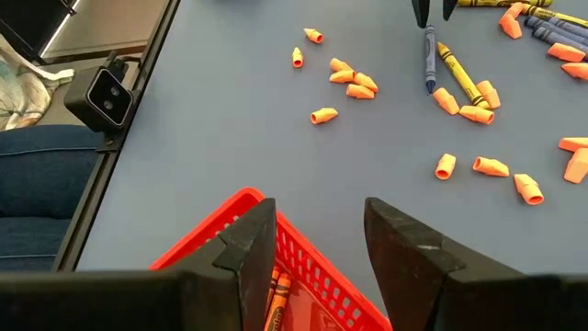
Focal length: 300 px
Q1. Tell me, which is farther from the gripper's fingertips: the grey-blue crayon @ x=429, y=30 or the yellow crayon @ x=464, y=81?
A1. The grey-blue crayon.

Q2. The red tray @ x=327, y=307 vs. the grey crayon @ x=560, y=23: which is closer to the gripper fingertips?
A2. The red tray.

